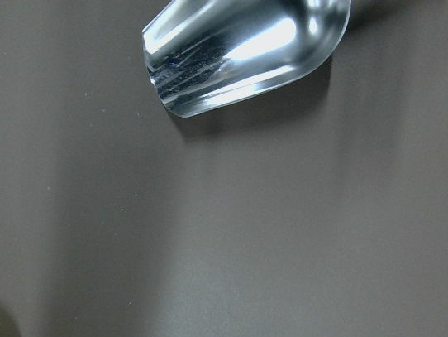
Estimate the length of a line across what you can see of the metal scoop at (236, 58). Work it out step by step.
Physical span ≈ 13.0 cm
Endpoints: (145, 58), (326, 58)
Span in the image = 326 − 145 = 181 px
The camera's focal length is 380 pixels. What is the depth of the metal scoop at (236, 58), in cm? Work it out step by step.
Distance from the camera = focal length × physical span / span in the image = 380 × 13.0 / 181 = 27.3 cm
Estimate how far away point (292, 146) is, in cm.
29.2
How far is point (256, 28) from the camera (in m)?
0.264
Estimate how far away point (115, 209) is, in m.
0.304
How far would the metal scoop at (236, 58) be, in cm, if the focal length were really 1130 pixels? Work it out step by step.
Distance from the camera = focal length × physical span / span in the image = 1130 × 13.0 / 181 = 81.2 cm
